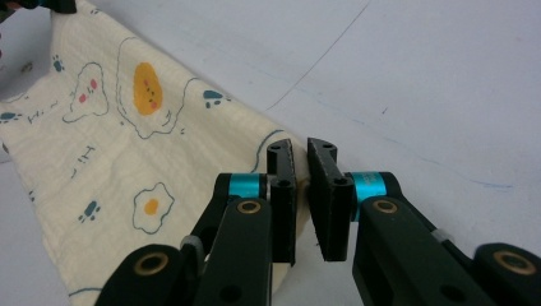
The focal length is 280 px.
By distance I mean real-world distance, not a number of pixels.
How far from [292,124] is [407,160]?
63 mm

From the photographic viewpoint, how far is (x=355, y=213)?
78 millimetres

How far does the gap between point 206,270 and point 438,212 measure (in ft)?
0.35

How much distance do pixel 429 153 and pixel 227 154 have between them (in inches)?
3.84

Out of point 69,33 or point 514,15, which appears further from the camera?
point 69,33

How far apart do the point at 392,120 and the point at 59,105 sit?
0.28 meters

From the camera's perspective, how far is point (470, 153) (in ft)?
0.41

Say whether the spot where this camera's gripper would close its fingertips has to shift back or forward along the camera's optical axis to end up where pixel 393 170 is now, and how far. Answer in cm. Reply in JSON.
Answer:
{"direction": "forward", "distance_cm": 1.9}

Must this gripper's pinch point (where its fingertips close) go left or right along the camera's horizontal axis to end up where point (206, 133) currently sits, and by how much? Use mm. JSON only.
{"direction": "left", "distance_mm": 45}

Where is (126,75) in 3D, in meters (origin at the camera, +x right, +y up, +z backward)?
(-0.109, 0.059, -0.211)

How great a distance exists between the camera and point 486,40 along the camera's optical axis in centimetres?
14.5

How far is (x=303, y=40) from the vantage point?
0.620 feet

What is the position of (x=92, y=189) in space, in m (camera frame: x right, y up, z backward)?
(-0.121, -0.025, -0.187)

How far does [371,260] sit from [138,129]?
0.18 m

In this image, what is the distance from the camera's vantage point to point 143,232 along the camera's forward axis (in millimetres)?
157

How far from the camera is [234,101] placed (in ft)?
0.50

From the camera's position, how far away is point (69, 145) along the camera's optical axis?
0.714ft

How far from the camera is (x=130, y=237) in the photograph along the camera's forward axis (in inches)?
6.27

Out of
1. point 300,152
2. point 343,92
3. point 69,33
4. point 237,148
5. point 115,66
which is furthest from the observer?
point 69,33

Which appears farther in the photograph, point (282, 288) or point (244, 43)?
point (244, 43)

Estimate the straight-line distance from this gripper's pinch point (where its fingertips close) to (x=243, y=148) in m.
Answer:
0.03

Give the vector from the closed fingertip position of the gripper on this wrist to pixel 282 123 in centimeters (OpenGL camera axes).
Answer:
(-0.2, 2.4, -5.1)

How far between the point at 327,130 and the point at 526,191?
0.286ft

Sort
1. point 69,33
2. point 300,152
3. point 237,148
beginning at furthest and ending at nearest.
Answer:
point 69,33, point 237,148, point 300,152

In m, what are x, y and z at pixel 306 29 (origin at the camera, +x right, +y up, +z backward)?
(0.025, 0.085, -0.192)

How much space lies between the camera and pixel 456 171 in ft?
0.40

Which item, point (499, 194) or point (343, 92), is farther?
point (343, 92)
